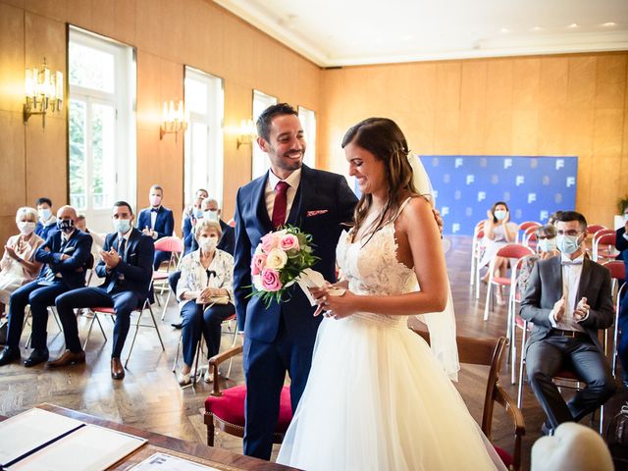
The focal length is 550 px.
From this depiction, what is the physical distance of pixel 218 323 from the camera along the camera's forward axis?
489 centimetres

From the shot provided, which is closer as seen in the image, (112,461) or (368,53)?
(112,461)

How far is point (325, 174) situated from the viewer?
2.50 meters

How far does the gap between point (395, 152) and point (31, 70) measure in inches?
258

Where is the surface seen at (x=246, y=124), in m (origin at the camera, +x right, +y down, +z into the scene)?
(-1.54, -2.55, 12.57)

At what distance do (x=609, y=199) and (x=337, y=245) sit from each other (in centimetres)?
1476

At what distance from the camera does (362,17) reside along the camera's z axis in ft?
43.1

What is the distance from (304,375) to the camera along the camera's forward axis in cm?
238

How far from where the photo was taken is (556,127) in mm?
15148

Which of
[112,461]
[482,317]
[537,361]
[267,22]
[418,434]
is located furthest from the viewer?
[267,22]

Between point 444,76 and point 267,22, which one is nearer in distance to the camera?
point 267,22

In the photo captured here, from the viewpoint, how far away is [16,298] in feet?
17.8

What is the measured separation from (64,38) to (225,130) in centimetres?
476

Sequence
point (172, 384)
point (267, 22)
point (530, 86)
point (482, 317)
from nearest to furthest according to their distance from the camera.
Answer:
point (172, 384) < point (482, 317) < point (267, 22) < point (530, 86)

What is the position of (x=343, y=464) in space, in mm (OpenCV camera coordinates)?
(100, 766, 1837)

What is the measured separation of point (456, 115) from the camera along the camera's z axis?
631 inches

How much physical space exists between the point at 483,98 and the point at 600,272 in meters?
12.9

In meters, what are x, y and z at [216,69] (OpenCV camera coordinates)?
(-2.05, -3.49, 11.52)

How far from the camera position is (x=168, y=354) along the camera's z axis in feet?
18.0

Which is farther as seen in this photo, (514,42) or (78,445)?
(514,42)

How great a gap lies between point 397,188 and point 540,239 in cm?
420

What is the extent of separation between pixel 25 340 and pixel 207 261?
7.80ft

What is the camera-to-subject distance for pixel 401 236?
204 cm
